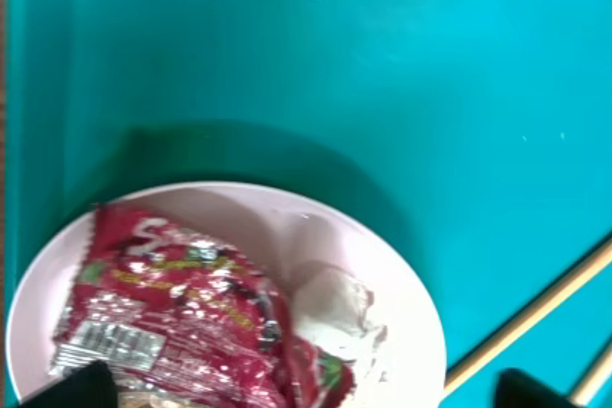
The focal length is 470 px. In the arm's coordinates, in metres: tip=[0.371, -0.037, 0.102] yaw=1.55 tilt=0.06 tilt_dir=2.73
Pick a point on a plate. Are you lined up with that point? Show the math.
Plate: pixel (293, 234)
Spot straight below the gripper: (298, 216)
Gap right in the picture: about -0.002 m
Gap up in the picture: about -0.009 m
Picture right, in the arm's axes = (cos(yaw), sin(yaw)) = (cos(1.55), sin(1.55)) = (0.021, 1.000)
Picture up, in the arm's axes = (-sin(yaw), cos(yaw)) = (-1.000, 0.021)
Move = gap right * picture right + gap up * picture up = -0.002 * (0.021, 1.000) + (-0.009) * (-1.000, 0.021) = (0.009, -0.002) m
Goal = tip + move = (0.371, -0.037) + (0.009, -0.002) = (0.380, -0.039) m
Length of the move = sqrt(0.009^2 + (-0.002)^2) = 0.009 m
Lined up (within 0.02 m)? 0.009 < 0.02, so yes
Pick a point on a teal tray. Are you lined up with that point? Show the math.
Teal tray: pixel (480, 96)
Spot straight below the gripper: (298, 216)
Gap right in the picture: about 0.068 m
Gap up in the picture: about 0.042 m
Picture right, in the arm's axes = (cos(yaw), sin(yaw)) = (cos(1.55), sin(1.55)) = (0.021, 1.000)
Picture up, in the arm's axes = (-sin(yaw), cos(yaw)) = (-1.000, 0.021)
Move = gap right * picture right + gap up * picture up = 0.068 * (0.021, 1.000) + 0.042 * (-1.000, 0.021) = (-0.041, 0.069) m
Goal = tip + move = (0.371, -0.037) + (-0.041, 0.069) = (0.330, 0.032) m
Length of the move = sqrt((-0.041)^2 + 0.069^2) = 0.080 m
Lined up (within 0.02 m)? 0.080 >= 0.02, so no
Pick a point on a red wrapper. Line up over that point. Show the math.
Red wrapper: pixel (177, 312)
Spot straight below the gripper: (298, 216)
Gap right in the picture: about -0.047 m
Gap up in the picture: about -0.037 m
Picture right, in the arm's axes = (cos(yaw), sin(yaw)) = (cos(1.55), sin(1.55)) = (0.021, 1.000)
Picture up, in the arm's axes = (-sin(yaw), cos(yaw)) = (-1.000, 0.021)
Move = gap right * picture right + gap up * picture up = -0.047 * (0.021, 1.000) + (-0.037) * (-1.000, 0.021) = (0.036, -0.048) m
Goal = tip + move = (0.371, -0.037) + (0.036, -0.048) = (0.407, -0.085) m
Length of the move = sqrt(0.036^2 + (-0.048)^2) = 0.060 m
Lined up before the move (within 0.02 m)? 0.060 >= 0.02, so no
